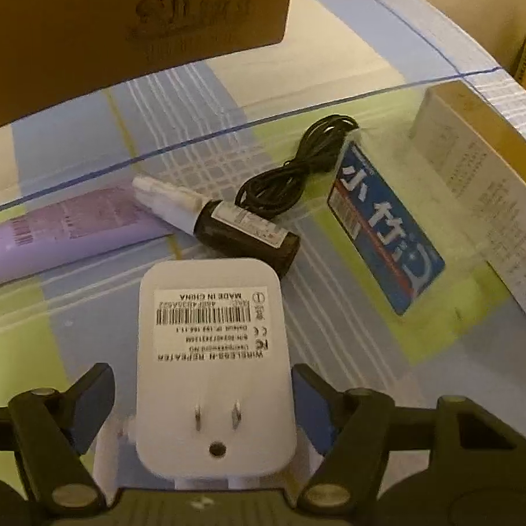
[request] Camera distance of the white plastic wireless repeater?
[reply] 5.1 in
[request] Is the white plastic wireless repeater more than 1 in in width?
[reply] yes
